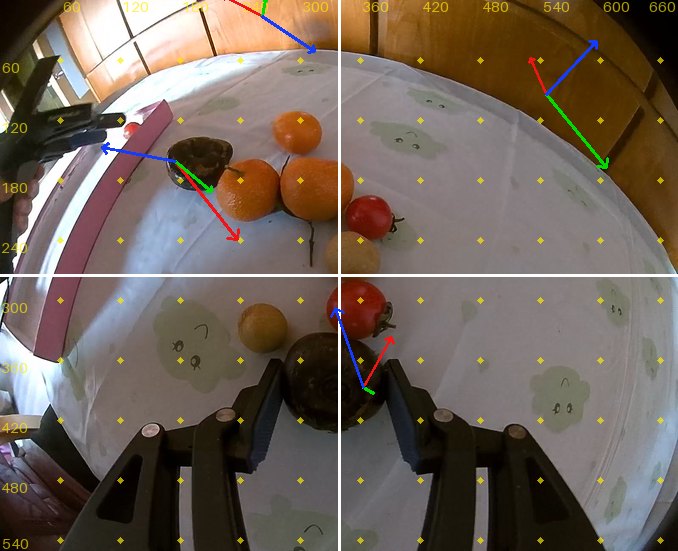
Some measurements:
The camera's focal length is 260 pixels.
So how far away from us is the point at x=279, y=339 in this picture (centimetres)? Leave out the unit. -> 11
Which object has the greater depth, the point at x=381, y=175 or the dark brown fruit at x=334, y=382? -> point at x=381, y=175
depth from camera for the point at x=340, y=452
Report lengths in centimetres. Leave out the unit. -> 11
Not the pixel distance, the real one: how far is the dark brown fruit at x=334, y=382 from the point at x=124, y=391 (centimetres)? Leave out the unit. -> 13
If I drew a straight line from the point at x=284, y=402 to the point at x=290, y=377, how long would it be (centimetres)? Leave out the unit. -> 2
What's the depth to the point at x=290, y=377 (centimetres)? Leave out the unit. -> 10
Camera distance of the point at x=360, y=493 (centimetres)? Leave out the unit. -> 10
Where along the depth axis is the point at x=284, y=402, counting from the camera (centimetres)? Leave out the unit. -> 12
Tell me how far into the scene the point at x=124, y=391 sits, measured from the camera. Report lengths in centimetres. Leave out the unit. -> 11
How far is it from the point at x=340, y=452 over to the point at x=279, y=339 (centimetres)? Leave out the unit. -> 6
